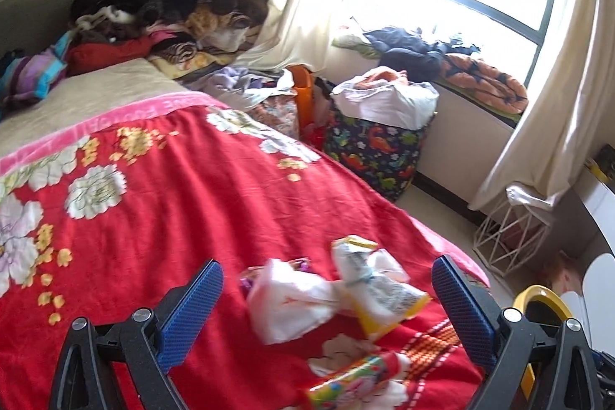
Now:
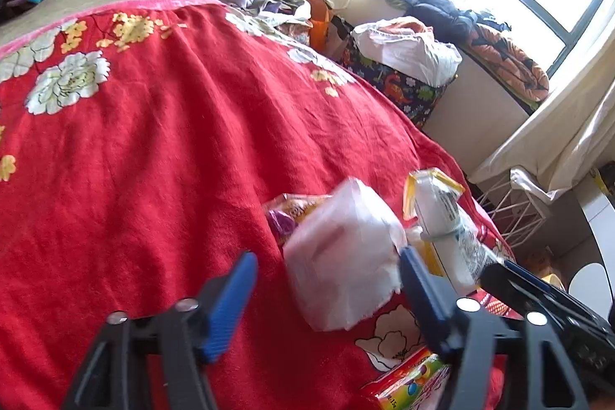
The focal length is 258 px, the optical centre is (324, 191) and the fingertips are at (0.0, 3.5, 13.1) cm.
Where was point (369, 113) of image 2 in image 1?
[326, 188]
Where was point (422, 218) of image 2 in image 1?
[341, 272]
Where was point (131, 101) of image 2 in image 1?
[146, 209]
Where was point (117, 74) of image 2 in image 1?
[132, 186]
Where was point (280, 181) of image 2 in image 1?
[250, 258]
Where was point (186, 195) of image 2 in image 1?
[191, 272]
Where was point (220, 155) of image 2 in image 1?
[208, 246]
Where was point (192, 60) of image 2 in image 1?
[184, 171]
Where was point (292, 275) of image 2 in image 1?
[251, 317]
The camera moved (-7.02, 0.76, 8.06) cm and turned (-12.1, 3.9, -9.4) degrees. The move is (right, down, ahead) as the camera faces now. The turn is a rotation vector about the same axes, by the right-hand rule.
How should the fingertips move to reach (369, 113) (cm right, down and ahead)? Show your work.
Match in image 1: (326, 188)
Lens distortion: small
Corrected for the turn = (326, 188) rotated by (12.1, -3.9, 9.4) degrees = (313, 132)
Parallax in x = 313 - 369 = -56 px
Pixels from centre = 313 - 324 = -11 px
Depth = (focal length * move right - pixels from centre * move ahead) / parallax = (258 * (-7.02) - (-11) * 8.06) / (-56) = (-1811.16 - (-88.66)) / (-56) = -1722.5 / (-56) = 30.8 cm
Right of the camera: about 5.7 cm
Down from the camera: about -9.8 cm
Offset = (right, down, depth) - fingertips = (5.7, -9.8, 30.8) - (0.0, 3.5, 13.1) = (5.7, -13.3, 17.7) cm
Is that point where the fingertips would close? no
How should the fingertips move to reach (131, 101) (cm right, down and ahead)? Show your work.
Match in image 1: (146, 209)
Lens distortion: too large to triangulate
Depth by eye: about 16.3 cm
Right of the camera: about -16.4 cm
Down from the camera: about -7.7 cm
Offset = (right, down, depth) - fingertips = (-16.4, -7.7, 16.3) - (0.0, 3.5, 13.1) = (-16.4, -11.2, 3.2) cm
Is that point where the fingertips would close? no
